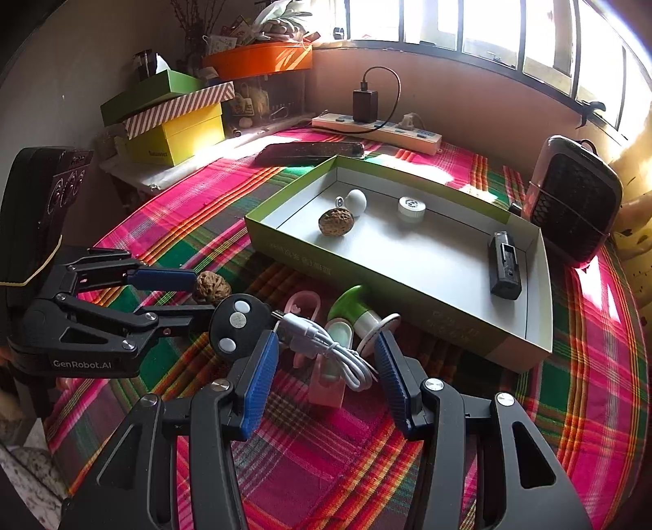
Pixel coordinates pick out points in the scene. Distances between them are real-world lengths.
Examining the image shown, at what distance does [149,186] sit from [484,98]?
2.231 ft

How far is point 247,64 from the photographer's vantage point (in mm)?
388

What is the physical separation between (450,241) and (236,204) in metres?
0.233

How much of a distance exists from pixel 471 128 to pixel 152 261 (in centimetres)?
61.5

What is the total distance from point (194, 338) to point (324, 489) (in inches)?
5.11

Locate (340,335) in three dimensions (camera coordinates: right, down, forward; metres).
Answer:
(0.009, 0.034, 0.136)

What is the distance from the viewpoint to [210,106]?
38.5cm

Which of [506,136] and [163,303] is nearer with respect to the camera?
[163,303]

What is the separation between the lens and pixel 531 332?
137mm

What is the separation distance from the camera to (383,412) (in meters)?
0.124

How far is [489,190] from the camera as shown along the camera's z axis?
0.298 meters

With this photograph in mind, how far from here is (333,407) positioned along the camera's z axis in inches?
5.04

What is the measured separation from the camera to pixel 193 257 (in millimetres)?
214

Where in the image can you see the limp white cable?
(326, 343)

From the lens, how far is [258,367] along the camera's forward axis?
9.0 centimetres

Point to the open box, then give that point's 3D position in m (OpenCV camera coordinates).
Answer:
[448, 261], at (0.108, -0.010, 0.198)

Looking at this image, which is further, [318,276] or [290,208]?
[290,208]

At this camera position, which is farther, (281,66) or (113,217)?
(113,217)

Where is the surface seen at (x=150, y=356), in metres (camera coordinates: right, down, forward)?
(-0.128, 0.061, 0.146)
